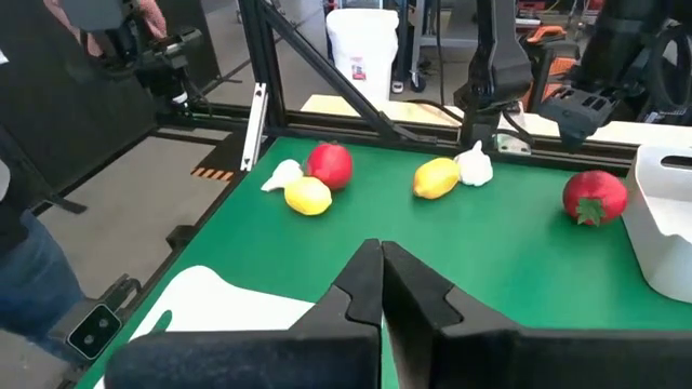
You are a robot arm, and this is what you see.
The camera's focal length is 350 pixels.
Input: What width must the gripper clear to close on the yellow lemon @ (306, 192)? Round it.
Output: 6 centimetres
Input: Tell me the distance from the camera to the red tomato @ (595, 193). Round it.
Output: 43 centimetres
